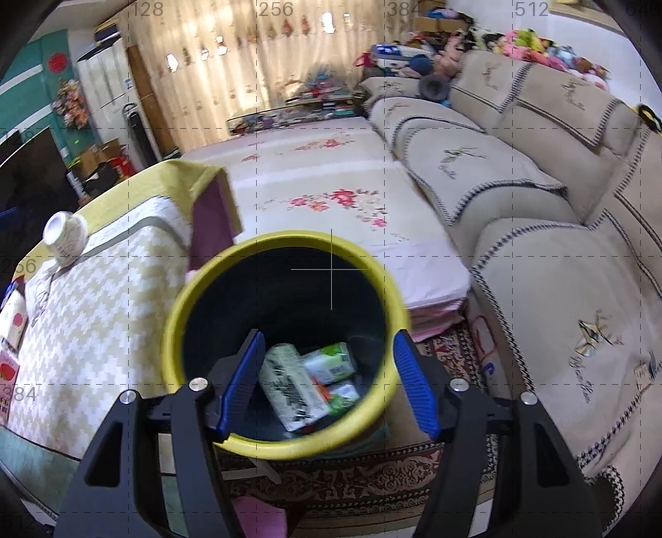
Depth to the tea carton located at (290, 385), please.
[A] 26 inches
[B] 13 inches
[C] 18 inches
B
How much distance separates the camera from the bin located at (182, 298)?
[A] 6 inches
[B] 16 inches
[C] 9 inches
C
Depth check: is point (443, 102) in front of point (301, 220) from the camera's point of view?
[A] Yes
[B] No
B
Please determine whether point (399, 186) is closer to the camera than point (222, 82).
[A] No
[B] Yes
B
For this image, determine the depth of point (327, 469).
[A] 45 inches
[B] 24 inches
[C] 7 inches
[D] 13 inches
B
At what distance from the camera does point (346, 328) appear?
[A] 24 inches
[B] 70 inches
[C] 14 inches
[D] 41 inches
C
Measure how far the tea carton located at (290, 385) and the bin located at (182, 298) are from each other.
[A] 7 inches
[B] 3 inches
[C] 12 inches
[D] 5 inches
A
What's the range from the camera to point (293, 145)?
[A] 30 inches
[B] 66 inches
B
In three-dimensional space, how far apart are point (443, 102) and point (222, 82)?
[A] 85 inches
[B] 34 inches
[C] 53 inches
A
